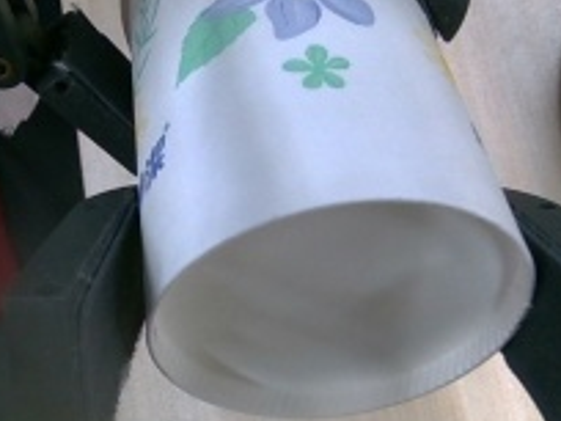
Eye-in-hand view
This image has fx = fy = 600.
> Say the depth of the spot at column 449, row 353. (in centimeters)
8.2 cm
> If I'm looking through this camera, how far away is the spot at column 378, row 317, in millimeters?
76 mm
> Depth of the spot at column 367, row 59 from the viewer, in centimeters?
7.2 cm
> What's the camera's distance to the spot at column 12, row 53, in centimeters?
10.1 cm
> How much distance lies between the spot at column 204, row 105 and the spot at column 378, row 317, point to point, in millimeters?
34 mm
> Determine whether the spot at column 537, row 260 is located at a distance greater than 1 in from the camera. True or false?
true
